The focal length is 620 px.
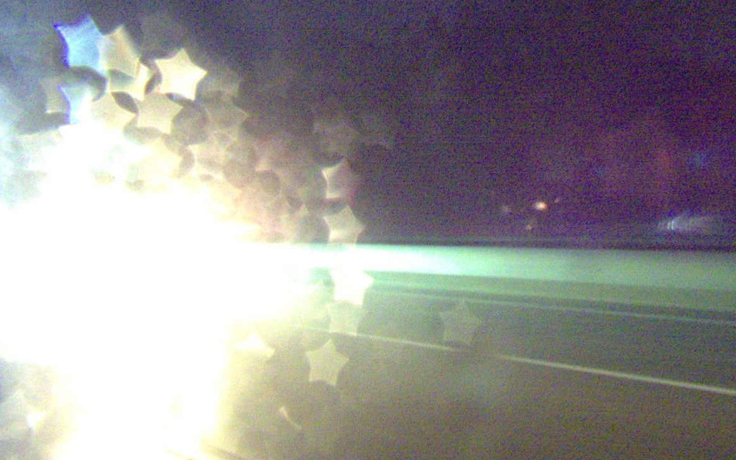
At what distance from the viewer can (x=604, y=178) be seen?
134ft

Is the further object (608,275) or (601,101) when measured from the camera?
(601,101)

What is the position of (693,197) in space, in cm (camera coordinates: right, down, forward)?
(1925, -186, 3656)

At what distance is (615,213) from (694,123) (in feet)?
22.9

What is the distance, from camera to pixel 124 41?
1313 mm

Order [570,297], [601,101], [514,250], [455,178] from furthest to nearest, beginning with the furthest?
[601,101]
[455,178]
[514,250]
[570,297]

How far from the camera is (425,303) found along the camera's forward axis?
11.2 meters

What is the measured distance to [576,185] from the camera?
1675 inches

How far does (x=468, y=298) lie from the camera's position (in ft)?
38.6

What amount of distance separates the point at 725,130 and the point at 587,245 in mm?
29586

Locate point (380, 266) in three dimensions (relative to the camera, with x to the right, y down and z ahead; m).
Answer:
(0.34, 0.84, 14.96)

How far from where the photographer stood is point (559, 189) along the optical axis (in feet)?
142

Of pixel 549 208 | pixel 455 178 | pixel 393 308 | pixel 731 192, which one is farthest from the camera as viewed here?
pixel 455 178

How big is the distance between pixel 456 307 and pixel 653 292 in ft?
11.0

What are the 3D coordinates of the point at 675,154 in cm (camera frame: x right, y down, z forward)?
(1922, -453, 3853)

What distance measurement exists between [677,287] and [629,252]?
0.98 metres

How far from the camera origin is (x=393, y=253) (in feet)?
48.3

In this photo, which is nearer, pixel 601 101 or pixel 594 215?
pixel 594 215

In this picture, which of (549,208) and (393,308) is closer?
(393,308)

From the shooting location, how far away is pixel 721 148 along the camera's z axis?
124 ft

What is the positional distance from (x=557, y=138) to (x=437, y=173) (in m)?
10.7

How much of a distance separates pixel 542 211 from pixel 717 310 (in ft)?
108

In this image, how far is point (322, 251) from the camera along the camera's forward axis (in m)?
16.4
